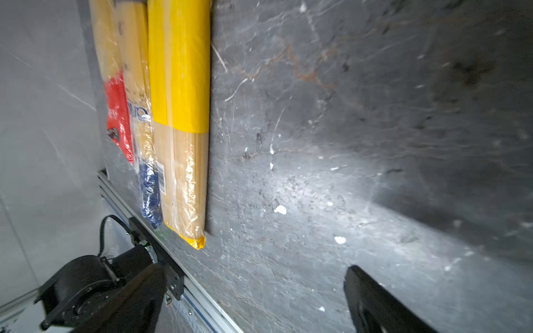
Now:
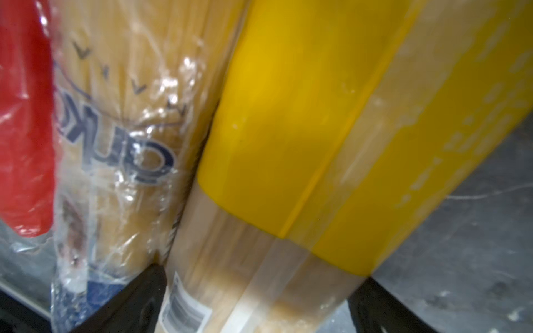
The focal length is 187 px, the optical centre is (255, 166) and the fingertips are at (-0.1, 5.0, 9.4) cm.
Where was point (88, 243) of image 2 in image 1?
[137, 149]
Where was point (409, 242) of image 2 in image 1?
[225, 127]
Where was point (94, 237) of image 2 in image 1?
[137, 145]
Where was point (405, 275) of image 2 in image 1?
[232, 145]
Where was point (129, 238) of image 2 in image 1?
[144, 144]
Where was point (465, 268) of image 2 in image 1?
[244, 131]
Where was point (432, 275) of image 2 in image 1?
[238, 141]
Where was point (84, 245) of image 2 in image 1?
[136, 150]
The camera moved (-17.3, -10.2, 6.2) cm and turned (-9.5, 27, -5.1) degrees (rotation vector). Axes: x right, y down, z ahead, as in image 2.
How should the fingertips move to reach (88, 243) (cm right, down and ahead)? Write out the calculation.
Same point in image 1: (137, 149)
Lens distortion: small
Corrected for the turn = (137, 149) rotated by (9.5, -27, 5.1) degrees = (-67, 69)
Shift in y = 69 − 243 = -174 px
Pixels from centre = 69 − 166 = -97 px
Depth = (focal length × move down − pixels from centre × move ahead) / shift = (187 × (-10.2) − (-97) × 6.2) / (-174) = (-1907.4 − (-601.4)) / (-174) = -1306 / (-174) = 7.5 cm
Right of the camera ≈ -6.7 cm
Down from the camera ≈ 2.9 cm
Offset = (right, down, depth) − fingertips = (-6.7, 2.9, 7.5) − (-0.1, 5.0, 9.4) = (-6.6, -2.1, -1.9) cm
Between the fingers? no
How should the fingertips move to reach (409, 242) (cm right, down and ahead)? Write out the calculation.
Same point in image 1: (225, 127)
Lens distortion: small
Corrected for the turn = (225, 127) rotated by (9.5, -27, 5.1) degrees = (120, 72)
Shift in x = 120 − 409 = -289 px
Pixels from centre = 120 − 255 = -135 px
Depth = (focal length × move right − pixels from centre × move ahead) / shift = (187 × (-17.3) − (-135) × 6.2) / (-289) = (-3235.1 − (-837)) / (-289) = -2398.1 / (-289) = 8.3 cm
Right of the camera ≈ 6.9 cm
Down from the camera ≈ 3.2 cm
Offset = (right, down, depth) − fingertips = (6.9, 3.2, 8.3) − (-0.1, 5.0, 9.4) = (7.0, -1.8, -1.1) cm
Between the fingers? no
